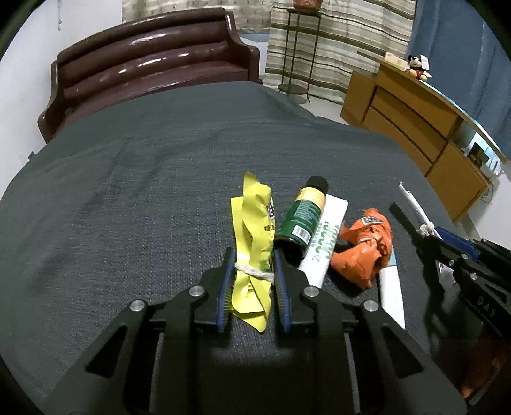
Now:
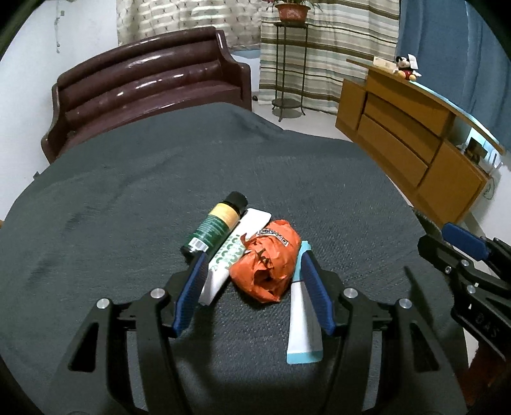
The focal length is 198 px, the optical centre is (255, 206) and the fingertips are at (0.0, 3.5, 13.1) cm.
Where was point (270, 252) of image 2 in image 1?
[385, 240]
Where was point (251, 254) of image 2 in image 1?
[372, 242]
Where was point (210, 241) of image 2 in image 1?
[311, 229]
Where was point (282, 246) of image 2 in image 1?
[389, 234]
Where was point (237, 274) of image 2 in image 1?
[357, 262]
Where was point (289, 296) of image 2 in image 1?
[377, 283]
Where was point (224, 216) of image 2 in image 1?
[318, 202]
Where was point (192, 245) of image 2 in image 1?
[296, 234]
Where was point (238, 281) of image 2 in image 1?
[353, 270]
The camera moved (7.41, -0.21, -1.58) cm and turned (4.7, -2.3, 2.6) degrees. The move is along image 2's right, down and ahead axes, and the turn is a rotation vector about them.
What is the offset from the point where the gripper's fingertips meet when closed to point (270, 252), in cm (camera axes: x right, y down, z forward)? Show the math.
Same point in image 1: (385, 240)
Lens distortion: too large to triangulate
Depth by eye ≈ 11.0 cm
Right of the camera = (x − centre x) × depth ÷ focal length = (270 − 255) × 11.0 ÷ 198 = 0.8 cm
Down from the camera = (y − centre y) × depth ÷ focal length = (252 − 206) × 11.0 ÷ 198 = 2.6 cm
From the fingertips = (right, down, depth) − fingertips = (0.8, 2.6, 11.0) − (0.0, 3.5, 13.1) = (0.8, -0.9, -2.1) cm
Would the fingertips close on that exact spot? maybe
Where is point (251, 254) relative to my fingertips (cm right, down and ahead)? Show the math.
Same point in image 1: (372, 242)
Lens distortion: too large to triangulate
Depth by eye ≈ 11.2 cm
Right of the camera = (x − centre x) × depth ÷ focal length = (251 − 255) × 11.2 ÷ 198 = -0.2 cm
Down from the camera = (y − centre y) × depth ÷ focal length = (254 − 206) × 11.2 ÷ 198 = 2.7 cm
From the fingertips = (right, down, depth) − fingertips = (-0.2, 2.7, 11.2) − (0.0, 3.5, 13.1) = (-0.2, -0.8, -1.9) cm
Would the fingertips close on that exact spot? maybe
